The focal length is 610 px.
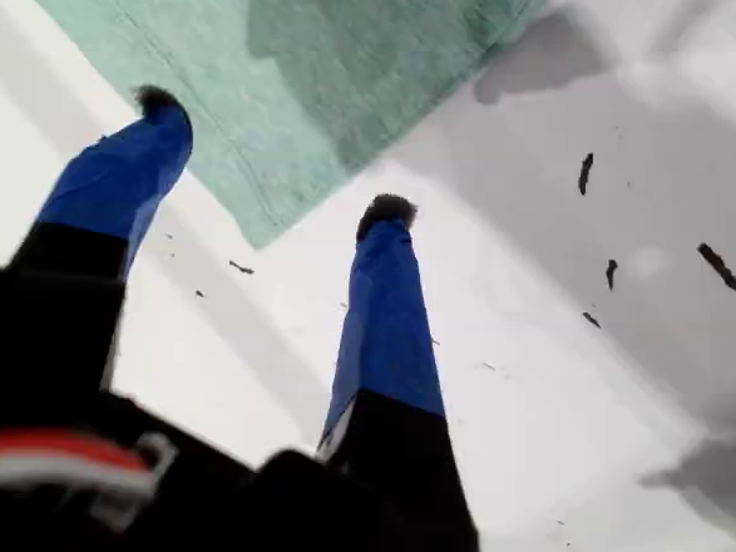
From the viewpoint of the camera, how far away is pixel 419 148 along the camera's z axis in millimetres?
181

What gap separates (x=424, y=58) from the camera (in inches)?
6.67

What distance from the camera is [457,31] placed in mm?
161

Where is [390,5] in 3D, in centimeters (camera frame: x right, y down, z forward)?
(0.6, -7.3, 16.5)

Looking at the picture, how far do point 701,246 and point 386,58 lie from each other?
0.097 meters

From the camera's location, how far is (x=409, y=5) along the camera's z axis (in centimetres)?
16.3

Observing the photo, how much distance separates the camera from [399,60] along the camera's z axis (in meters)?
0.174

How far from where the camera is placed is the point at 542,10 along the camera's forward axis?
5.67 inches

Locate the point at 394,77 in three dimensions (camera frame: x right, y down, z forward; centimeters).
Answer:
(0.8, -5.7, 17.7)

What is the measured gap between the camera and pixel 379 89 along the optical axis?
182mm

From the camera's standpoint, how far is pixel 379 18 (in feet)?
0.554

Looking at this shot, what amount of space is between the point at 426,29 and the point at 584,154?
2.09 inches

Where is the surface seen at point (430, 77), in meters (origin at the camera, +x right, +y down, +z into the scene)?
(0.017, -0.055, 0.171)

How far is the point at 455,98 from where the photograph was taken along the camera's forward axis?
16.7cm
